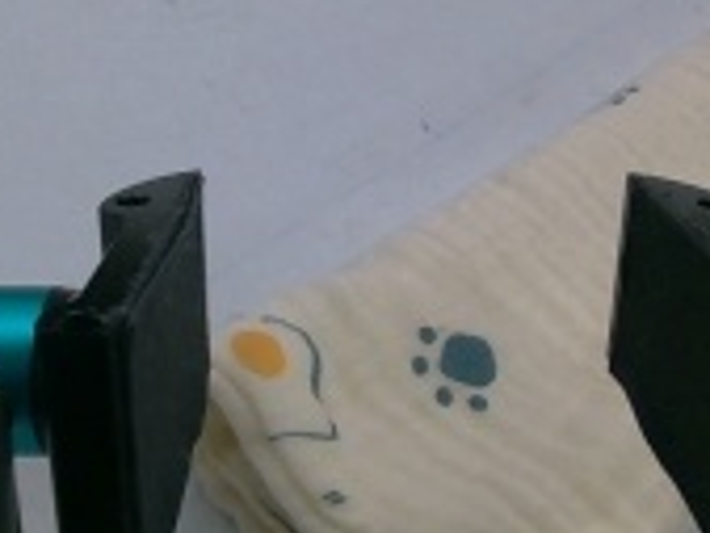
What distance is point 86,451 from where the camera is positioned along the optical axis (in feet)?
0.244

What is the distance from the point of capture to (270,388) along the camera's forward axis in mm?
142

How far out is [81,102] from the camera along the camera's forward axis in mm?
202

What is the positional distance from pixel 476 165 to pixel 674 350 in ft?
0.409

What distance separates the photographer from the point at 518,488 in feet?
0.457

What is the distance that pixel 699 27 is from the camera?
25.6cm

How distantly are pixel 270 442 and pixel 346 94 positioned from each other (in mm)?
105

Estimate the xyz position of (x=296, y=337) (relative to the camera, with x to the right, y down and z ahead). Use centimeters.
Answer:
(-1.0, 1.2, 15.2)

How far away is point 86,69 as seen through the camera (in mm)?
208

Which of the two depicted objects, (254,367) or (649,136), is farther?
(649,136)

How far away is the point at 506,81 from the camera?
0.753ft

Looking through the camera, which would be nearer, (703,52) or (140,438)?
(140,438)

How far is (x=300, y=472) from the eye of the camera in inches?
5.30

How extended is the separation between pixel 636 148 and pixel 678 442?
117 mm

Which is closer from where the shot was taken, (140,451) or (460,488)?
(140,451)

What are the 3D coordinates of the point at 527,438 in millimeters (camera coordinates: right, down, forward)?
(27, 27, 148)

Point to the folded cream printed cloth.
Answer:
(611, 308)

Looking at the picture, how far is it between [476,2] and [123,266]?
0.613 ft
